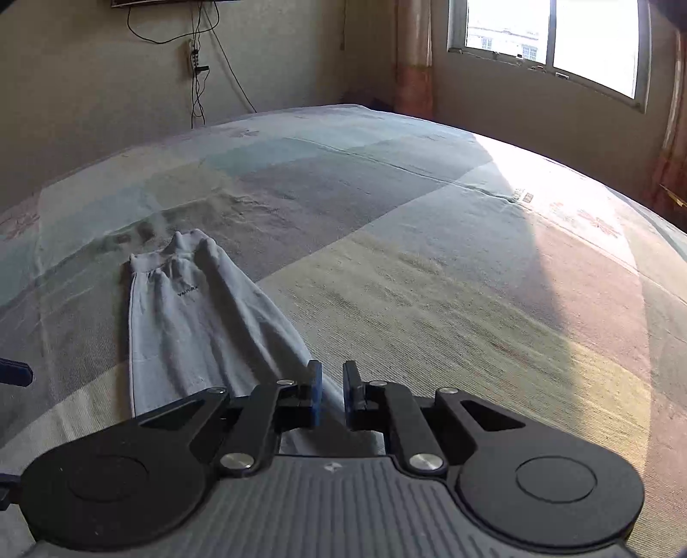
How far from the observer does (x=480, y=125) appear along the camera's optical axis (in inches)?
70.18

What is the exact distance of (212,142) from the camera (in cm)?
69.6

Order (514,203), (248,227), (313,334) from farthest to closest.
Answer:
1. (514,203)
2. (248,227)
3. (313,334)

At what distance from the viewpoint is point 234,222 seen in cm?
35.8

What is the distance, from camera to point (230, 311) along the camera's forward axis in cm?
23.8

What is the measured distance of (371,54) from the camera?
1.914 meters

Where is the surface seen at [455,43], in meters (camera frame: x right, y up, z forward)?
(0.883, 1.802, 1.634)

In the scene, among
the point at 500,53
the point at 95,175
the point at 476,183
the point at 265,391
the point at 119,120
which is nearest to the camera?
the point at 265,391

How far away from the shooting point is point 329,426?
0.505 ft

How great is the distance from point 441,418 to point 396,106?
2.381 meters

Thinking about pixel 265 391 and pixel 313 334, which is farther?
pixel 313 334

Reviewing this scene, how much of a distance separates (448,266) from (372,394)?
22.5cm

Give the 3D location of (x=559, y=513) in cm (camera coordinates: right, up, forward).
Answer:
(4.0, -3.9, 3.6)

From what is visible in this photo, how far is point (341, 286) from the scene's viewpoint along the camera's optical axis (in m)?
0.268

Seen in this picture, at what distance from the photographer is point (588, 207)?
1.609 ft

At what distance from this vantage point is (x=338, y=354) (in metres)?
0.215

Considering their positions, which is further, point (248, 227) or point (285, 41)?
point (285, 41)

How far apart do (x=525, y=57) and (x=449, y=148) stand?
171.7 centimetres

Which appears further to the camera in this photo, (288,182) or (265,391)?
(288,182)

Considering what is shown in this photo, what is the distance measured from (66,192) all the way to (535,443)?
851mm

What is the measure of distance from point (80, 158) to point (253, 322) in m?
1.516

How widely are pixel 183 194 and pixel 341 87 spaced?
85.43 inches

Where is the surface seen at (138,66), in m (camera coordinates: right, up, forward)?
(-0.924, 1.086, 1.017)
